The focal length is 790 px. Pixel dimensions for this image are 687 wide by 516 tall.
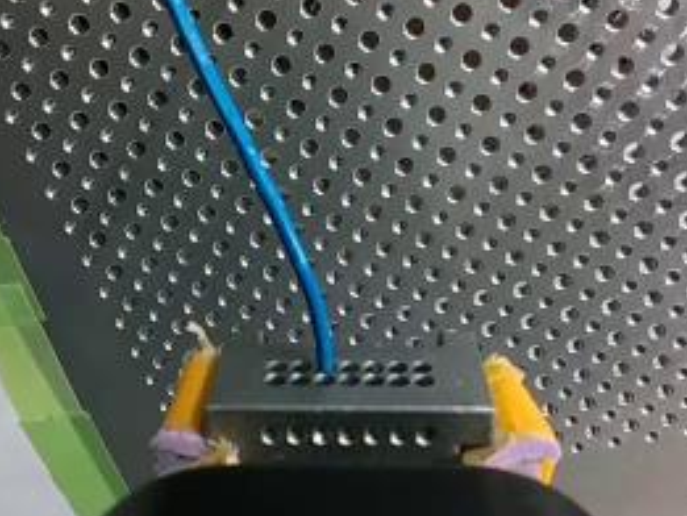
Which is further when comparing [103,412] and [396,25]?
[103,412]

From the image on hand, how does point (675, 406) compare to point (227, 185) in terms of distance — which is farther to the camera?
point (675, 406)

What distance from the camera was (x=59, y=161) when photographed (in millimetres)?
381

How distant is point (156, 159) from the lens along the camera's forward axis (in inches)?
14.81

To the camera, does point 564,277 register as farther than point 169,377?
No

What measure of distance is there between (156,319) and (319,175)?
126mm

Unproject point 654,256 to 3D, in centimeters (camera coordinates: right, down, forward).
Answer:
(14.9, -0.1, 38.2)

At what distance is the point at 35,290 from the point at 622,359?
31.1 centimetres

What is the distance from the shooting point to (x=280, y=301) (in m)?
0.413

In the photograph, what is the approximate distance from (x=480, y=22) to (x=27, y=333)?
288mm

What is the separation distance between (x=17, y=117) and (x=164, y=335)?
134 mm

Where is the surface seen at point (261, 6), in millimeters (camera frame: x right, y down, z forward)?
(-35, -106, 337)

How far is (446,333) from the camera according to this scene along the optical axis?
414 mm

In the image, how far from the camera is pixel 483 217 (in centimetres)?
37.8

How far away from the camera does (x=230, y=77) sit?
0.353 meters

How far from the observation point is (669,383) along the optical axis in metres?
0.418

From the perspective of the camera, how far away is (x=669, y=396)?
0.423 metres
